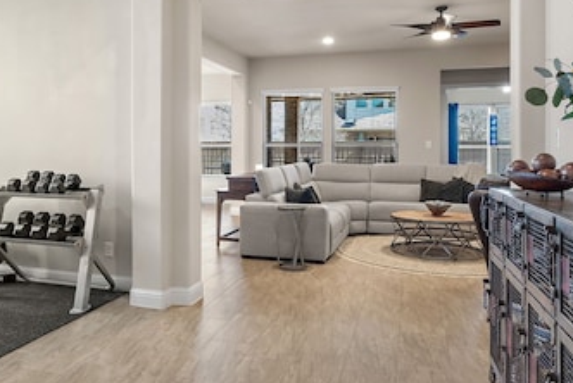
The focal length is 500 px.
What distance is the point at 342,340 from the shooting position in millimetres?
3306

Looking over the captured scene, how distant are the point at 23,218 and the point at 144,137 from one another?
1397mm

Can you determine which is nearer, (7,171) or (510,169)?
(510,169)

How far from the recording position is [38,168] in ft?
14.5

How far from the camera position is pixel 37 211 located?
14.5 ft

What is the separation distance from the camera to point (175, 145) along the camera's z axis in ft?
12.5

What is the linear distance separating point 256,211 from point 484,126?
18.8 ft

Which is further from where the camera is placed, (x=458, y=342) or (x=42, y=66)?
(x=42, y=66)

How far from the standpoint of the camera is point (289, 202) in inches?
234

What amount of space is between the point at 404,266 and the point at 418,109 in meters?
4.68

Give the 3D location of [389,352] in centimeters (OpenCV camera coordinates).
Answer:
(58, 94, 316)

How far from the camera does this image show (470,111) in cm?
959

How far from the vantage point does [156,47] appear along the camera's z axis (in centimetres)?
357

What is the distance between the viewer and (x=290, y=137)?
10320 mm

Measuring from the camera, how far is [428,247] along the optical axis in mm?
6147

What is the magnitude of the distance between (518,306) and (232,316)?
6.75ft

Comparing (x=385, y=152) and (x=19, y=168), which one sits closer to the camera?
(x=19, y=168)

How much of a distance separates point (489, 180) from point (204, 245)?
3862 millimetres

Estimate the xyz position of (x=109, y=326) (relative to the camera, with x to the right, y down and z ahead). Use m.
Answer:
(-1.22, 0.91, 3.38)

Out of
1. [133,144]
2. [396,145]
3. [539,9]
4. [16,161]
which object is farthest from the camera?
[396,145]

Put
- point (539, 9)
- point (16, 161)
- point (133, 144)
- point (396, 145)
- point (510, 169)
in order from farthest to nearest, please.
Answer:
point (396, 145) > point (16, 161) > point (133, 144) > point (539, 9) > point (510, 169)

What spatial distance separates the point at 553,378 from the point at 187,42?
307cm

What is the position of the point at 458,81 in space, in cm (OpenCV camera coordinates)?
(295, -196, 916)
